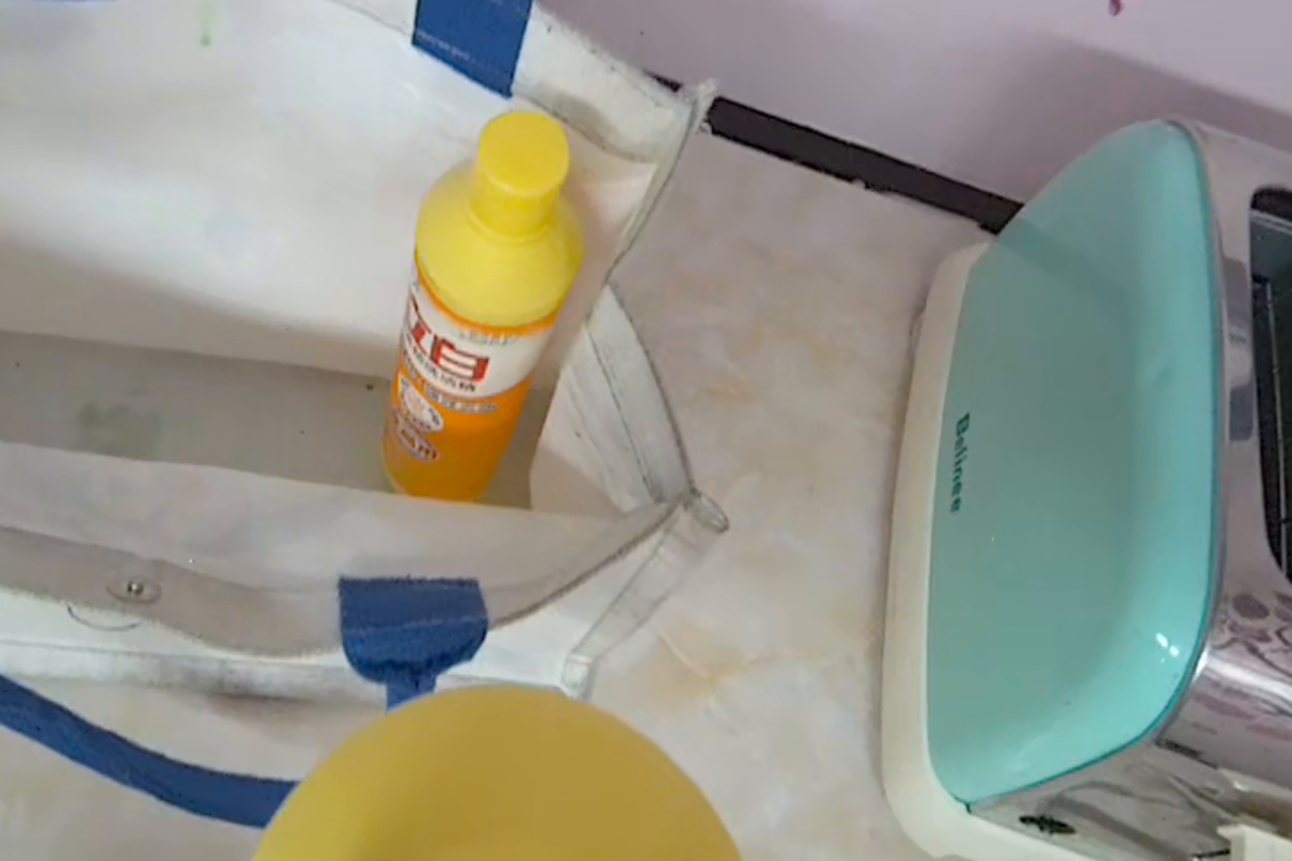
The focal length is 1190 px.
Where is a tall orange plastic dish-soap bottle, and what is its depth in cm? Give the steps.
Location: (501, 226)
Edges: (413, 294), (556, 317)
Size in pixels = √((556 - 413)² + (317 - 294)²) = 145 px
Actual size ≈ 4.7 cm
Depth = focal length · actual size / size in pixels = 1190 · 4.7 / 145 = 38.6 cm
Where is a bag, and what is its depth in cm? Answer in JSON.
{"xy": [4, 338], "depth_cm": 54.6}
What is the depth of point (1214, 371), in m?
0.407
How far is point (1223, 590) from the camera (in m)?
0.376
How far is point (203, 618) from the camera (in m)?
0.306
